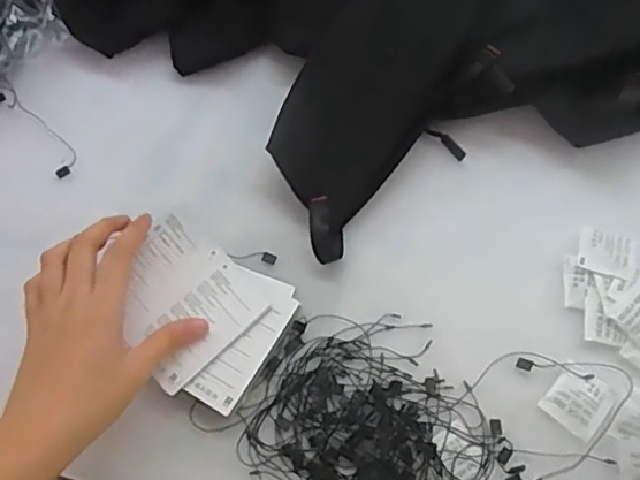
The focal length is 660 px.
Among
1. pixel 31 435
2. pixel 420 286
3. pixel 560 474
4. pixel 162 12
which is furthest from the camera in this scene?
pixel 162 12

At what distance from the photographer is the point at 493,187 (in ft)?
1.669

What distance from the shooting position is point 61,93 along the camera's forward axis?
55.1cm

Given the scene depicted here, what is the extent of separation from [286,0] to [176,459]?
0.367m

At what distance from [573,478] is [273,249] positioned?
0.847 feet

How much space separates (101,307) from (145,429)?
0.091 metres

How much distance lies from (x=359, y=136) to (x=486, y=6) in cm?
14.9

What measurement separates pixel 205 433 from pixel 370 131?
0.791 ft

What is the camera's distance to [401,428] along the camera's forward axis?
440 millimetres

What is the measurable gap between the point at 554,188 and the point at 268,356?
25.1 cm

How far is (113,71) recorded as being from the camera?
562mm

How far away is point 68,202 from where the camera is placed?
1.715ft

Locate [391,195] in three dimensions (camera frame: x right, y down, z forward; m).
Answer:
(0.055, -0.034, 0.504)

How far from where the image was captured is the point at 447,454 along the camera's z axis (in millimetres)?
433

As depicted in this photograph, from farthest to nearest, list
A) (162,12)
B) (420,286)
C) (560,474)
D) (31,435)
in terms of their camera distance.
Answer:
(162,12)
(420,286)
(560,474)
(31,435)

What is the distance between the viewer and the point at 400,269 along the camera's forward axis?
48.6 cm

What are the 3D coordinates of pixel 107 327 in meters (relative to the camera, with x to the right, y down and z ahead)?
(-0.128, 0.053, 0.403)

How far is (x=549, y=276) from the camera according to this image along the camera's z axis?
48.1 cm

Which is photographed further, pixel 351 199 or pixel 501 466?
pixel 351 199

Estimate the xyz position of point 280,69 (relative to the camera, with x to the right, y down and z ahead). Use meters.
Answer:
(-0.033, -0.144, 0.554)

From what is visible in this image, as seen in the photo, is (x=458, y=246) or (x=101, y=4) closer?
(x=458, y=246)

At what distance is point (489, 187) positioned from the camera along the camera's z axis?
1.670 ft
